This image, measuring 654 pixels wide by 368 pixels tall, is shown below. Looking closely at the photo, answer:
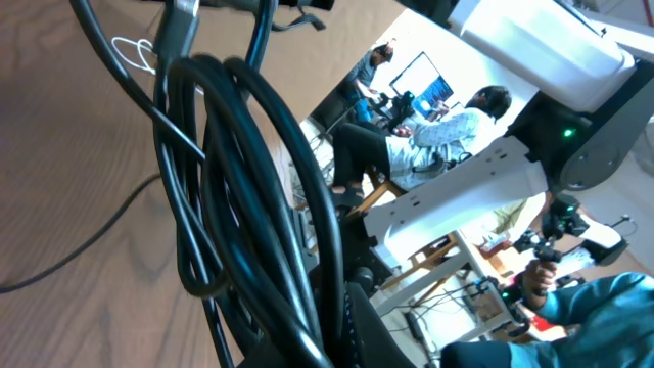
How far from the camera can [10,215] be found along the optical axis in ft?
0.95

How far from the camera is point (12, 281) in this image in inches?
10.27

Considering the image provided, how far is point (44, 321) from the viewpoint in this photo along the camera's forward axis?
0.26m

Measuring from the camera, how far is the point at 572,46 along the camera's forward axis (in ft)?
0.86

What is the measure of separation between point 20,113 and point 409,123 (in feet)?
8.25

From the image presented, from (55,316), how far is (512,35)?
426 mm

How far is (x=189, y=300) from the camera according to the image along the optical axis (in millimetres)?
364

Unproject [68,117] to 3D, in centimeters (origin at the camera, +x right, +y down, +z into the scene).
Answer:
(-32.4, -8.3, 40.8)

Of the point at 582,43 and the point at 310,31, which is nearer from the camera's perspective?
the point at 582,43

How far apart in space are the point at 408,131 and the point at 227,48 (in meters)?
1.91

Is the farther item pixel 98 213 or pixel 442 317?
pixel 442 317

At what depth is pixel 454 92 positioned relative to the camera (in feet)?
9.74

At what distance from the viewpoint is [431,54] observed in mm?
3075

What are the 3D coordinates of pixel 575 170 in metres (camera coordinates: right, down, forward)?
(0.237, -0.013, 0.317)

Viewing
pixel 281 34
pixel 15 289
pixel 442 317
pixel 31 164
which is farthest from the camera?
pixel 442 317

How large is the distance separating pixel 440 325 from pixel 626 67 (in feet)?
10.28

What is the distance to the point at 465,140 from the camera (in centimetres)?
184.1

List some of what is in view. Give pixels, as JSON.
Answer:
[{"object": "thin white cord", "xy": [138, 51]}, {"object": "looped cables", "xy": [246, 184]}]
